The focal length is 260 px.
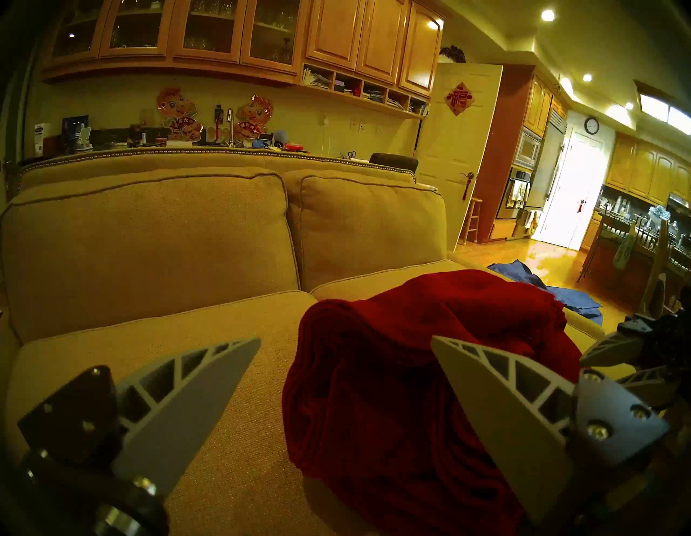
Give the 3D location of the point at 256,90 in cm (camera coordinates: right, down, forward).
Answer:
(-67.1, -134.3, 179.9)

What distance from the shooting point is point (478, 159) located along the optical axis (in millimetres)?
2521

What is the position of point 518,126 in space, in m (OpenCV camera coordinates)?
(2.112, -1.755, 2.860)

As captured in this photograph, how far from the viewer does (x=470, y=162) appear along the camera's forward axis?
101.28 inches

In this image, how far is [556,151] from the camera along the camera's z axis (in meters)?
3.729

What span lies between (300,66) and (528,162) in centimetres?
331.6

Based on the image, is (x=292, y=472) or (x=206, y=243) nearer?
(x=292, y=472)

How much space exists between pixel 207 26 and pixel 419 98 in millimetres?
1854

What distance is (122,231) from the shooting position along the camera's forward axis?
1.368 ft

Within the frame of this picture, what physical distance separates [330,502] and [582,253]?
5.967 m

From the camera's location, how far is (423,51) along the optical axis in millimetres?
2065

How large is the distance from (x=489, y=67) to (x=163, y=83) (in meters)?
2.804

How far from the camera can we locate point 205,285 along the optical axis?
0.493 meters

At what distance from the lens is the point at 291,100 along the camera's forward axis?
1.969 meters

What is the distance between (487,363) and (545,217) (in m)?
5.794

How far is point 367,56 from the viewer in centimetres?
184.0

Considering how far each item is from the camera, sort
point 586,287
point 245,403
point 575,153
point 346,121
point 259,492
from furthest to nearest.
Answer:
point 575,153 > point 586,287 > point 346,121 > point 245,403 > point 259,492

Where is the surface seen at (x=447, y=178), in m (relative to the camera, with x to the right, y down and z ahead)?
(1.101, -0.982, 2.761)

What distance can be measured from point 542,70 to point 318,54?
9.561 ft

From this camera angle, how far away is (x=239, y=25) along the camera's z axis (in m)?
1.313

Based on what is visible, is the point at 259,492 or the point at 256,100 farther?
the point at 256,100

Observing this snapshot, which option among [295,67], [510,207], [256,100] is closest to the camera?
[295,67]

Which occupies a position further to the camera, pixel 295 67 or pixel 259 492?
pixel 295 67
